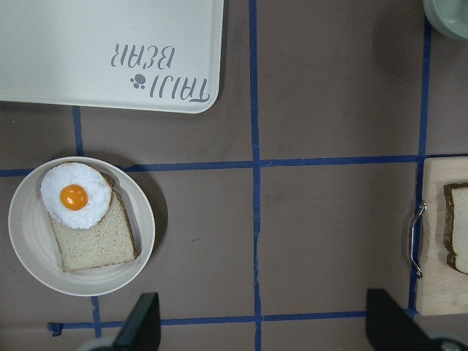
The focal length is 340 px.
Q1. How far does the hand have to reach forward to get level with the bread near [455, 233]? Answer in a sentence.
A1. The bread near [455, 233] lies ahead of the gripper tips, along the gripper axis, by 306 mm.

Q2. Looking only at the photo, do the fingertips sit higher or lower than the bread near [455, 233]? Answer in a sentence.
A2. The fingertips are lower in the photo.

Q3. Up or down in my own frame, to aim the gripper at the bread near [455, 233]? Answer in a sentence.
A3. For pointing at the bread near [455, 233], the required vertical shift in the gripper's own frame is down.

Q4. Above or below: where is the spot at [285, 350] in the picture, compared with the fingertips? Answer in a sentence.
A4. In the picture, the spot at [285, 350] is below the fingertips.

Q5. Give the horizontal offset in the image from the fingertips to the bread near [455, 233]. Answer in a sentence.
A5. The horizontal offset in the image from the tool tip to the bread near [455, 233] is 293 mm right.

